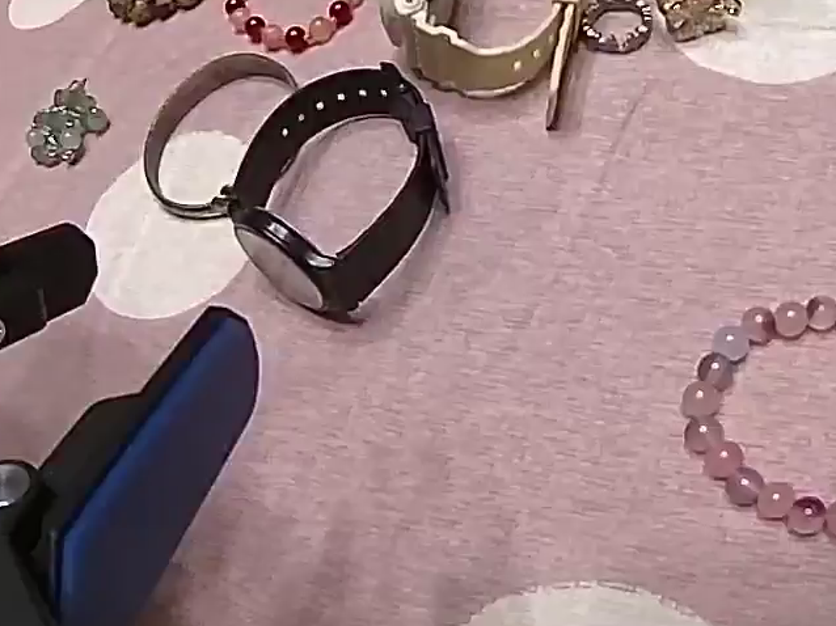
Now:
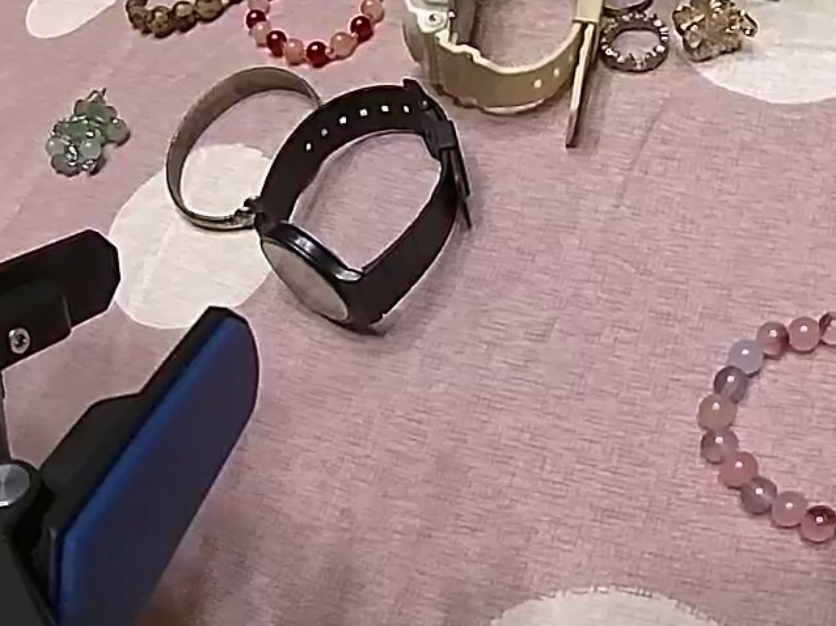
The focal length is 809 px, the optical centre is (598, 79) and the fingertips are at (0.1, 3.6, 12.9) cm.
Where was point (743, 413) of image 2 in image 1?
[728, 402]
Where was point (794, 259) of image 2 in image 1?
[780, 243]
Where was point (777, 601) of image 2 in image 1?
[764, 596]
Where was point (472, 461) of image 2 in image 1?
[450, 452]
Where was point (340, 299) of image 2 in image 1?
[315, 286]
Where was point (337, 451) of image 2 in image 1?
[313, 442]
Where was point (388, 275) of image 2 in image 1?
[363, 262]
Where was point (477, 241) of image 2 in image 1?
[456, 227]
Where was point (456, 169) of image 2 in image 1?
[433, 153]
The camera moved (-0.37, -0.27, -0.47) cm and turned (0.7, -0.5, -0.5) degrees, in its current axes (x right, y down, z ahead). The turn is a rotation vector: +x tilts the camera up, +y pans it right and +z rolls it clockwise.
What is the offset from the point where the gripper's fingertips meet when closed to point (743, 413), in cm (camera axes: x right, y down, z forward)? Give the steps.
Match in image 1: (728, 402)
Lens distortion: too large to triangulate
Depth ≈ 17.3 cm
Right of the camera ≈ 3.4 cm
Down from the camera ≈ 7.7 cm
Offset = (right, down, depth) − fingertips = (3.4, 7.7, 17.3) − (0.1, 3.6, 12.9) = (3.3, 4.1, 4.4) cm
Would the fingertips close on that exact spot? no
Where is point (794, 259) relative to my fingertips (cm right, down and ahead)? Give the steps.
Match in image 1: (780, 243)
Lens distortion: small
With the camera's turn undone = (780, 243) rotated by (-0.7, 0.5, 0.5) degrees = (786, 255)
Disparity in x = 786 − 794 = -8 px, too small to triangulate
Depth ≈ 19.8 cm
Right of the camera ≈ 5.0 cm
Down from the camera ≈ 4.6 cm
Offset = (right, down, depth) − fingertips = (5.0, 4.6, 19.8) − (0.1, 3.6, 12.9) = (4.9, 1.0, 6.9) cm
Would the fingertips close on that exact spot? no
